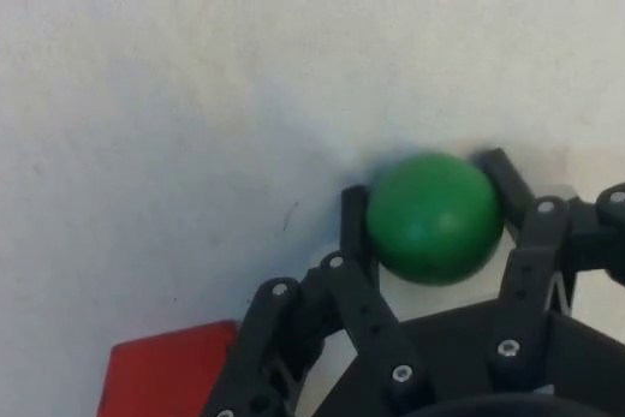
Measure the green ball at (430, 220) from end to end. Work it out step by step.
True size ≈ 4.0 cm
Edges: (372, 240), (496, 198)
Apparent size = √((496 − 372)² + (240 − 198)²) = 131 px
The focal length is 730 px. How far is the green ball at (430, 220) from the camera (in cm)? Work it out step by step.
Distance from the camera = focal length × true size / apparent size = 730 × 4.0 / 131 = 22.3 cm
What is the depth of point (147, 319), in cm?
28.5
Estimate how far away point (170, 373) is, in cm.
27.1
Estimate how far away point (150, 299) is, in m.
0.280
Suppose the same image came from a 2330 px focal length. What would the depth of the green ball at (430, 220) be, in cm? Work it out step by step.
Distance from the camera = focal length × true size / apparent size = 2330 × 4.0 / 131 = 71.1 cm
